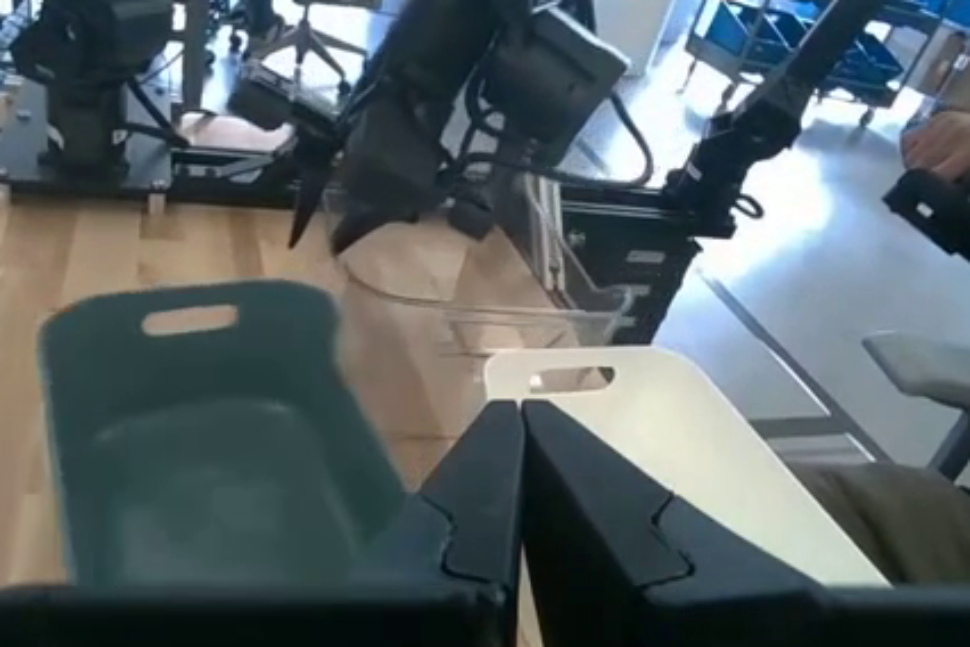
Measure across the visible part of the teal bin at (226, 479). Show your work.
Physical span ≈ 15.2 cm
Edges: (50, 456), (367, 422)
Span in the image = √((367 − 50)² + (456 − 422)²) = 319 px
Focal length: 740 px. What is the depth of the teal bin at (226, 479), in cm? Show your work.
Depth = focal length × physical span / span in the image = 740 × 15.2 / 319 = 35.3 cm
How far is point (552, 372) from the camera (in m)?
0.406
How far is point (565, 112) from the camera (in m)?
0.416
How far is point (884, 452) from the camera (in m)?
2.025
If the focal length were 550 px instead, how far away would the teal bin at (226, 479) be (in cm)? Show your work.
Depth = focal length × physical span / span in the image = 550 × 15.2 / 319 = 26.2 cm
